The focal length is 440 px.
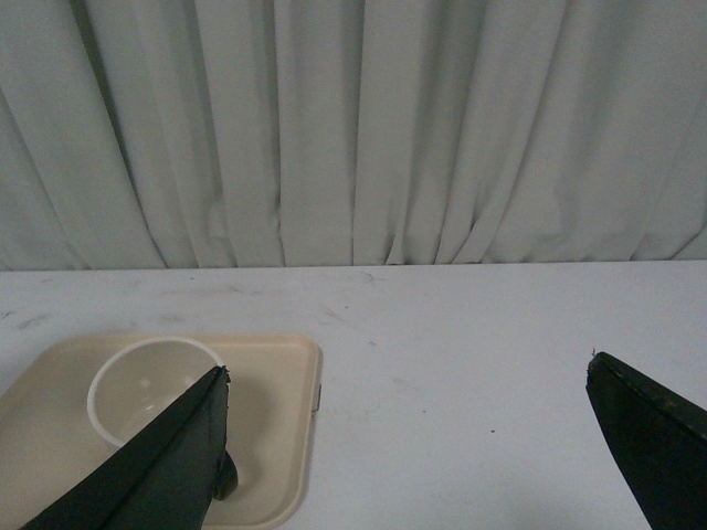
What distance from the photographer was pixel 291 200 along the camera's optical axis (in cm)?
57.8

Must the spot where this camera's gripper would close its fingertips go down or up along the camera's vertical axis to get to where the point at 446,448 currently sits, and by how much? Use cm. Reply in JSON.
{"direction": "down", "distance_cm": 13.5}

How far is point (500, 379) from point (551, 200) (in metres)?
0.269

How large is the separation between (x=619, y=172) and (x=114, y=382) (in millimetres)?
612

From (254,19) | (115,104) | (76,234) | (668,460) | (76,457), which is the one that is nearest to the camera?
(668,460)

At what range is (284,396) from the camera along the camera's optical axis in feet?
1.433

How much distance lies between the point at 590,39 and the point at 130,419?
1.966ft

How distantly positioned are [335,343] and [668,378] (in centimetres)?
35.8

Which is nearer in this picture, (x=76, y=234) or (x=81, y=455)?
(x=81, y=455)

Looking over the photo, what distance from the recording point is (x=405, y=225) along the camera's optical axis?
61.4 centimetres

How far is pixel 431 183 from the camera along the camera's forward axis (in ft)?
1.900

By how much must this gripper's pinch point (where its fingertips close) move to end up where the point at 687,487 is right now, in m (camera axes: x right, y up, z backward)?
(0.048, -0.014, 0.027)

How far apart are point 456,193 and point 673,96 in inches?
10.37

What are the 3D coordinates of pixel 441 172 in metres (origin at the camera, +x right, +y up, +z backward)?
(0.113, 0.127, -0.571)

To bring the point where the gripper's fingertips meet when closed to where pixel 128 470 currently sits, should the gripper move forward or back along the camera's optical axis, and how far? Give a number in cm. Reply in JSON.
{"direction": "back", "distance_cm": 3.3}

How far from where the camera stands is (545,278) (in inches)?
24.81

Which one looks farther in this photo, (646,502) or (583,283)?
(583,283)

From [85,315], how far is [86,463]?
0.821 ft

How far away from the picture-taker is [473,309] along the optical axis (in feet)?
1.862

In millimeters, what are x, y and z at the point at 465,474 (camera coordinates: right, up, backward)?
(93, -170, -364)

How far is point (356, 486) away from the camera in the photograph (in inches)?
13.96

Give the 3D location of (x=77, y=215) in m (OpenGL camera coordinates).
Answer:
(-0.374, 0.074, -0.590)

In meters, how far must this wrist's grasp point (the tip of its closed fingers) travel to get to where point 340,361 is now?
0.393

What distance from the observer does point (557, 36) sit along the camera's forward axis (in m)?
0.456

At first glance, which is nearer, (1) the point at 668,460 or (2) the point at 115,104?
(1) the point at 668,460

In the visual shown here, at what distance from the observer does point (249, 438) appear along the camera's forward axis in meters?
0.393

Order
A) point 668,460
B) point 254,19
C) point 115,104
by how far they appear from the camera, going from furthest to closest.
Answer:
point 115,104, point 254,19, point 668,460
